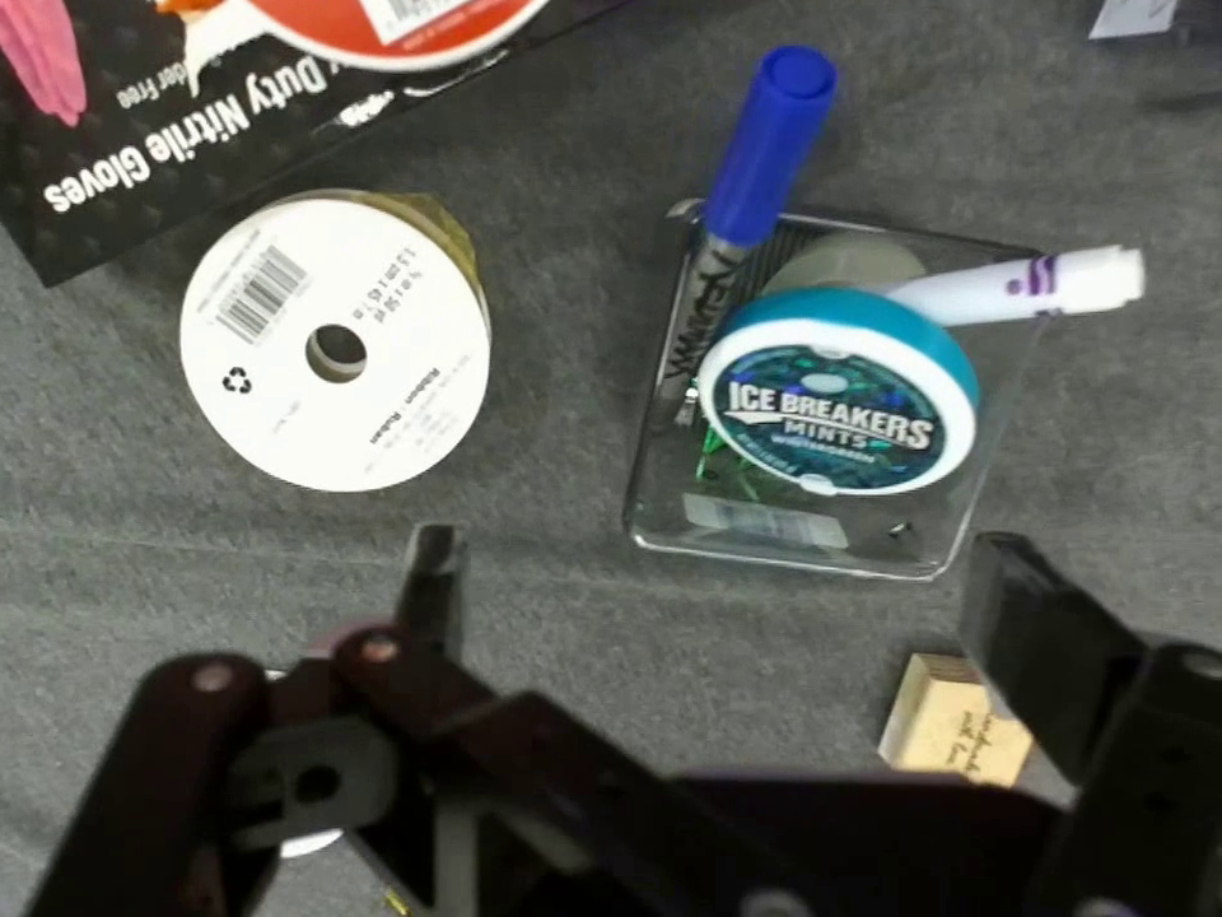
- Distance from the white ribbon spool at [337, 406] to the wooden block at [960, 725]? Reply in plain English.
- Around 27.7 cm, point to point.
- Could you tell me the width of the white ribbon spool at [337, 406]? Reply in plain English.
- Just about 10.1 cm.
- How far off is the white marker at [1022, 285] from whoever took this picture? Reply in plain English.
- 22.8 cm from the camera.
- what is distance of the white ribbon spool at [337, 406] to the camera
Reply in plain English.
- I'd estimate 31.7 cm.
